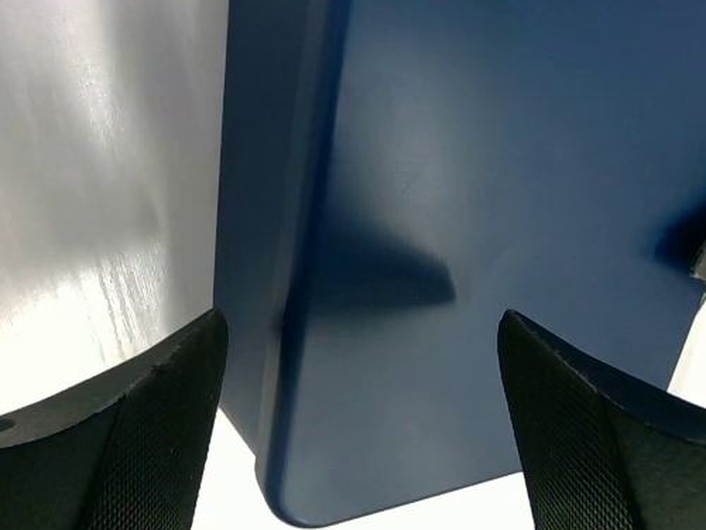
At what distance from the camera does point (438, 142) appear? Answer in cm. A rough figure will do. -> 13 centimetres
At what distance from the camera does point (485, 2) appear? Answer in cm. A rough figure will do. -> 12 centimetres
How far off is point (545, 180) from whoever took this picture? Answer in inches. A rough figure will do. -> 6 inches
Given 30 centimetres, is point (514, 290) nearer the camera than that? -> yes
